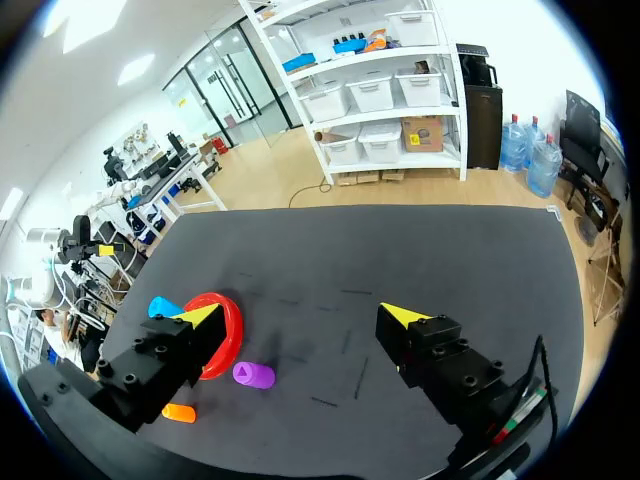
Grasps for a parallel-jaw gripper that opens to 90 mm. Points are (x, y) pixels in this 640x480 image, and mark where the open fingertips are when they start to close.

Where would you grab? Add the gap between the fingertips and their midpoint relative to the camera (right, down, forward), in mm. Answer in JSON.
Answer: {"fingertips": [[253, 394], [260, 357]], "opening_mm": 55, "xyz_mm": [-68, 189, 230]}

